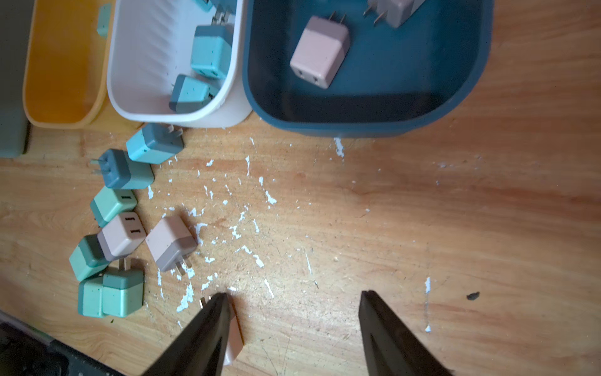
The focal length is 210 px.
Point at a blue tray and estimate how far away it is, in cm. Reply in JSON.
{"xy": [410, 71], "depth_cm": 19.1}
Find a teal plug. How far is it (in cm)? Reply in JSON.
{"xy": [88, 261], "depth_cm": 27.6}
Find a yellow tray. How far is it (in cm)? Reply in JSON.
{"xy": [65, 98], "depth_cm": 31.0}
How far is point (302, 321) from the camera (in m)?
0.21
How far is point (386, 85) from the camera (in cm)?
19.7
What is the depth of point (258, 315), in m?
0.23
